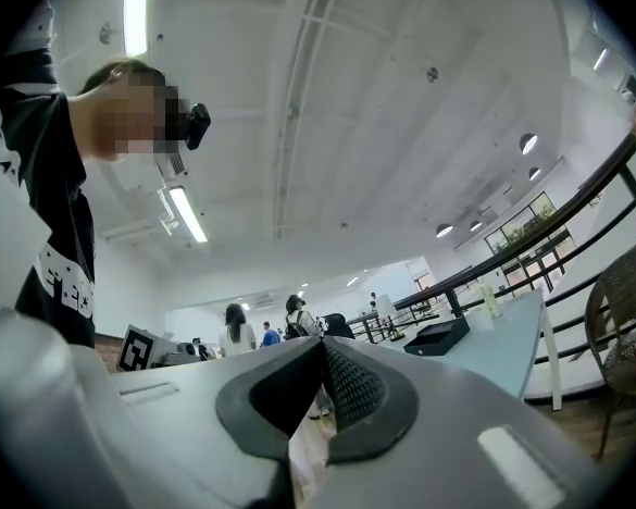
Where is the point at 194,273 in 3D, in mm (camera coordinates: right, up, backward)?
(-2818, -431, -3224)

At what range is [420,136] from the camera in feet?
8.608

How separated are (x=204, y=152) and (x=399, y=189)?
4.376 meters

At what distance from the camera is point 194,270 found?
3.246 meters

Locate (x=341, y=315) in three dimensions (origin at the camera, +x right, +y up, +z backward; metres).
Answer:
(0.267, -0.690, -1.768)

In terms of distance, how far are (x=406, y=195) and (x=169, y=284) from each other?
21.350 feet

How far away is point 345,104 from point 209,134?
197.9cm

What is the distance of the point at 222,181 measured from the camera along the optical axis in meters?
2.320

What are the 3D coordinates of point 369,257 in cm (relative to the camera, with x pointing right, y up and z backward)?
(143.8, -7.8, -450.1)

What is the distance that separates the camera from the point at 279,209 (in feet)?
10.720

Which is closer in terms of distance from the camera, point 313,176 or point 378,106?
point 378,106

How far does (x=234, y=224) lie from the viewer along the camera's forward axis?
10.691 ft

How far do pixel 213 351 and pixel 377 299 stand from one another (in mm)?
4242

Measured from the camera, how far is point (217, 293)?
127.53 inches

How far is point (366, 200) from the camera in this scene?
410.2cm

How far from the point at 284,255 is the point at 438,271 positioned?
5061 mm

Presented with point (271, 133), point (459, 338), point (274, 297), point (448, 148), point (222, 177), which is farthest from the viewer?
point (274, 297)

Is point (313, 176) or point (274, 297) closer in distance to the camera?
point (313, 176)

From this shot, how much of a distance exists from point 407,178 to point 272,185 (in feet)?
10.948

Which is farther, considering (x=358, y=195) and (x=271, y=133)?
(x=358, y=195)

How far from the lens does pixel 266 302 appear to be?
15.604 feet

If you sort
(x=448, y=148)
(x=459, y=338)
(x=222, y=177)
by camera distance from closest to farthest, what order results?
(x=459, y=338)
(x=222, y=177)
(x=448, y=148)

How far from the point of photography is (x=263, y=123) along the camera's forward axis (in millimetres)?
1808
